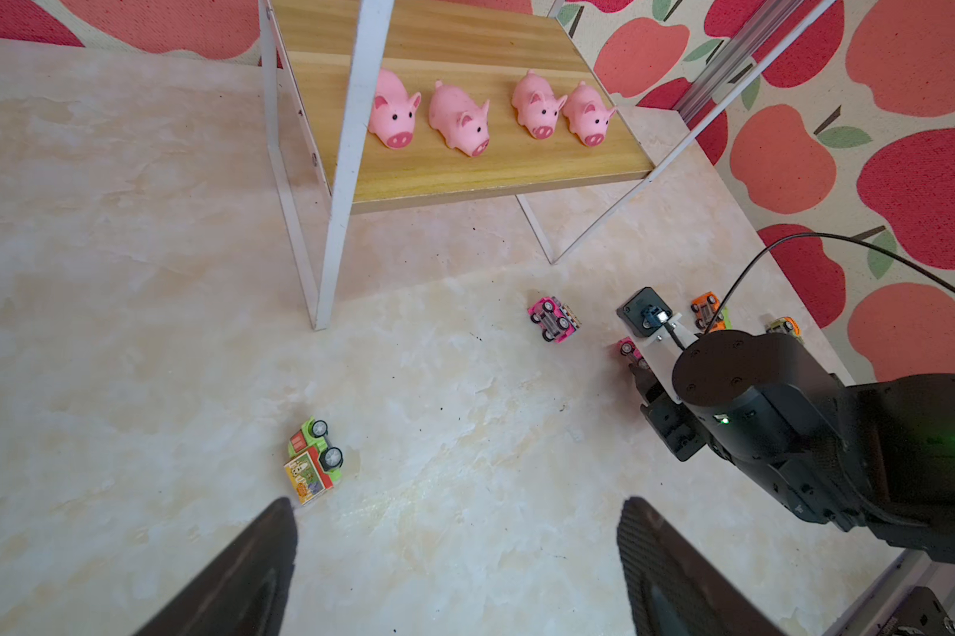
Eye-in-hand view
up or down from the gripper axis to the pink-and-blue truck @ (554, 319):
Down.
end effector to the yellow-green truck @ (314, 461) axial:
137 mm.
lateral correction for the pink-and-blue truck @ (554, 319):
Right.
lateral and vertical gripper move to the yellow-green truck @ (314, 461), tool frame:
Left: 104 mm, then down: 141 mm.
